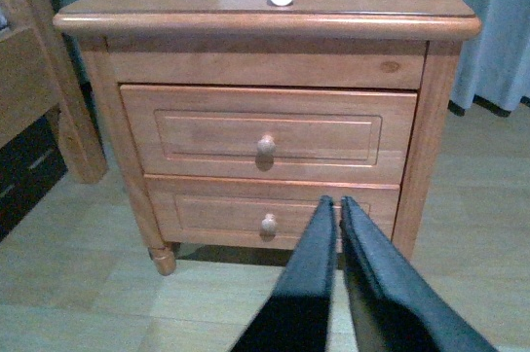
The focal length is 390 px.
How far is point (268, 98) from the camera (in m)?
0.508
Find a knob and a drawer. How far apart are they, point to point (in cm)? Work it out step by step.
Knob: pixel (265, 145), depth ≈ 53.6 cm
Drawer: pixel (191, 130), depth ≈ 54.5 cm
Difference in the image plane ≈ 10.7 cm
Depth difference = 54.5 - 53.6 = 0.9 cm
Total distance = sqrt(difference in the image plane^2 + depth difference^2) = sqrt(10.7^2 + 0.9^2) = 10.7 cm
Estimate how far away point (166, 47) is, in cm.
47.2
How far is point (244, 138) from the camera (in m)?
0.546
